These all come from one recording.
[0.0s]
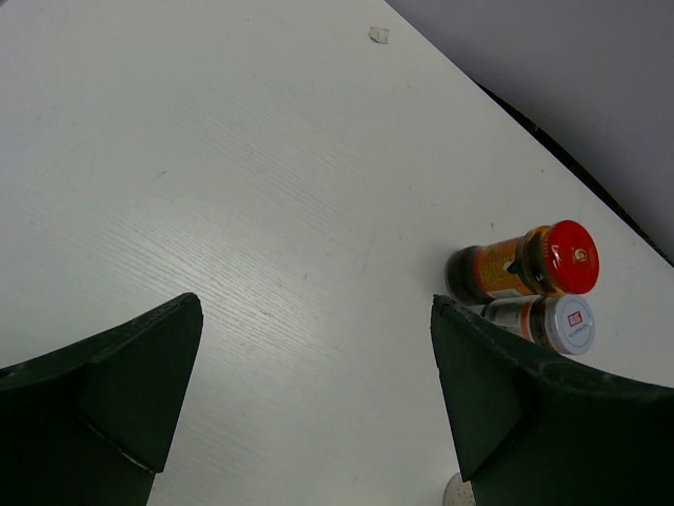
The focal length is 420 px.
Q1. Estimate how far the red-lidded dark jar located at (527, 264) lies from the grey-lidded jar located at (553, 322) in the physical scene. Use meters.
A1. 0.071 m

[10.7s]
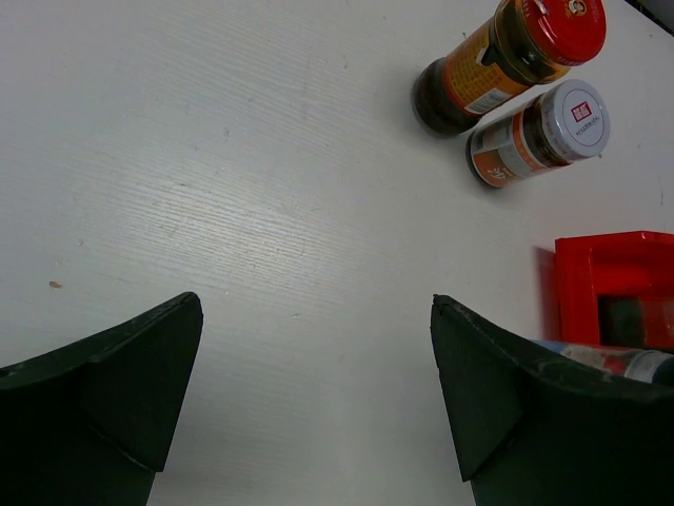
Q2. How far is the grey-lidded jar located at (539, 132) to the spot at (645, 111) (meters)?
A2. 0.300 m

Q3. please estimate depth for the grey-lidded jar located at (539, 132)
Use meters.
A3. 0.313 m

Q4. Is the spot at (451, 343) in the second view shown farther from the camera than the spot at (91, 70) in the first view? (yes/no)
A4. no

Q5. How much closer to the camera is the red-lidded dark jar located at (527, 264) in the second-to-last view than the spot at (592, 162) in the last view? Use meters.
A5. 0.081 m

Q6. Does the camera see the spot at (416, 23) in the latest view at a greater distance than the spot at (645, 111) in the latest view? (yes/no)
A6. no

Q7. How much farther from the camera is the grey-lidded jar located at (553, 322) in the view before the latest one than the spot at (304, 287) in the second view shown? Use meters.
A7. 0.079 m

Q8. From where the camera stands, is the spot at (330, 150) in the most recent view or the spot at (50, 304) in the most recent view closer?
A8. the spot at (50, 304) in the most recent view

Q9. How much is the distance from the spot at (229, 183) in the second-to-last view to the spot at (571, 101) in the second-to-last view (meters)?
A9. 0.477 m

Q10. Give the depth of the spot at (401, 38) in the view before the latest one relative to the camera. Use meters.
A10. 0.502 m

